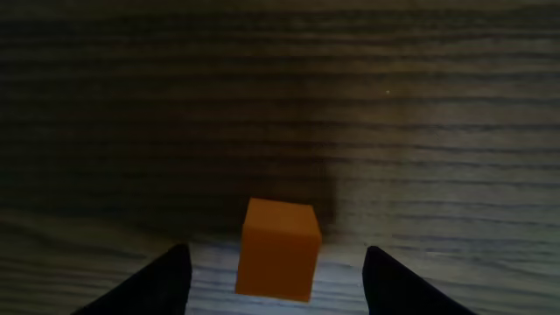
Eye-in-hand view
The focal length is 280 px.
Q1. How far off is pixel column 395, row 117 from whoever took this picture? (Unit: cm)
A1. 11.0 cm.

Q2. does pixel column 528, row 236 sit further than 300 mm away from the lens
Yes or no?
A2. No.

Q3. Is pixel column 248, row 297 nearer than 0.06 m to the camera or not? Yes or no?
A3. No.

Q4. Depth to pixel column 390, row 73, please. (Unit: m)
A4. Depth: 0.107 m.

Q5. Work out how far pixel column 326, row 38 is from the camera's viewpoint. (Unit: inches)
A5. It's about 4.1 in away.

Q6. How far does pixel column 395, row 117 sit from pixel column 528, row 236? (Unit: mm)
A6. 84 mm or so.

